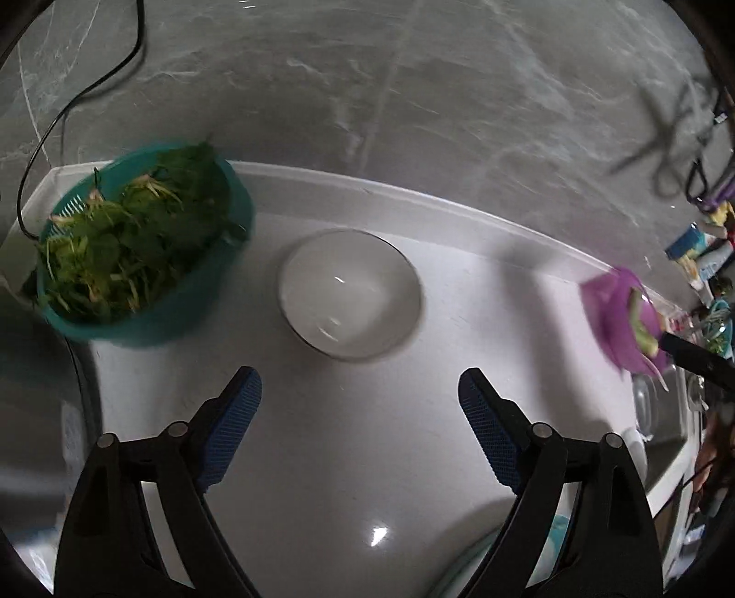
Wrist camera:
the white bowl located at (350,295) z-depth - 27 cm
the white bowl located at (350,295) to the white counter located at (349,460) dist - 15 cm
lens-to-surface at (313,238) distance - 28 cm
the white counter located at (349,460) depth estimate - 20 cm
the surface at (371,144)/the surface at (401,243) closer to camera - the surface at (371,144)
camera depth of the surface at (348,204) - 25 cm
